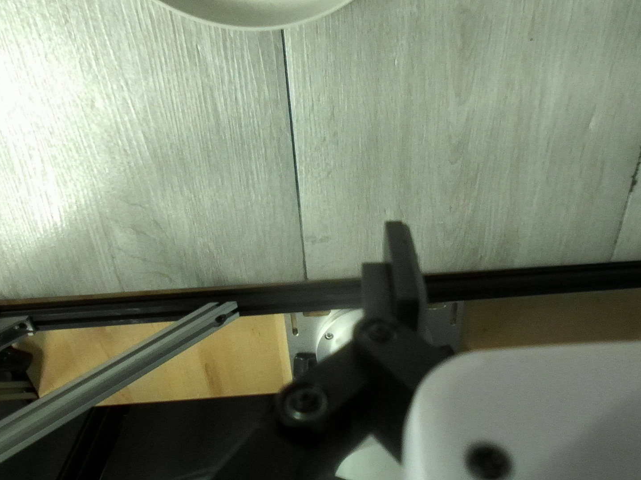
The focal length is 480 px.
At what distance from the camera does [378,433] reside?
113mm

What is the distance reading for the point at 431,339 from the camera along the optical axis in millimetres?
520

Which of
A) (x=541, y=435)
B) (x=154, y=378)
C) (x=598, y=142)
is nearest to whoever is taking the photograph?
(x=541, y=435)

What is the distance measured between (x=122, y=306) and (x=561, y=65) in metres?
0.449

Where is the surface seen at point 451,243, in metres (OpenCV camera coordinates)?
(0.128, 0.004, 0.459)

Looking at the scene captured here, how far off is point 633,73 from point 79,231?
19.52 inches

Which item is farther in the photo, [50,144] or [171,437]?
[171,437]

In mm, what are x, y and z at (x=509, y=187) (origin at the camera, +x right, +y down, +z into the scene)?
(172, -48, 427)

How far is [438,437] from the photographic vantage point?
71 mm

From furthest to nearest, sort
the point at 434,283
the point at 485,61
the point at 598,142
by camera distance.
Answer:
the point at 434,283 → the point at 598,142 → the point at 485,61

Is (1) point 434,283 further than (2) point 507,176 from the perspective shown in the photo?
Yes

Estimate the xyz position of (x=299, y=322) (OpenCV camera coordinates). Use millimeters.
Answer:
(-21, 86, 500)

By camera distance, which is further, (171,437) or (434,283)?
(171,437)

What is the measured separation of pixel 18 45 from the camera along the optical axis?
1.209 feet

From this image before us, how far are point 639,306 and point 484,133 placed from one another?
0.920ft

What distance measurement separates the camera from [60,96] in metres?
0.388

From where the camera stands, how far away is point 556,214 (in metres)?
0.441

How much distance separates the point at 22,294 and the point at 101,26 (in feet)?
0.915

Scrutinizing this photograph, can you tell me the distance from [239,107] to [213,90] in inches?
0.91

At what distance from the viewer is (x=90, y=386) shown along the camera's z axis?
380mm

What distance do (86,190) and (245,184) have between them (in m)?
0.137

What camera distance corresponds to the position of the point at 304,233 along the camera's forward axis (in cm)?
45.3

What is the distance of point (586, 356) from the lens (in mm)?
79
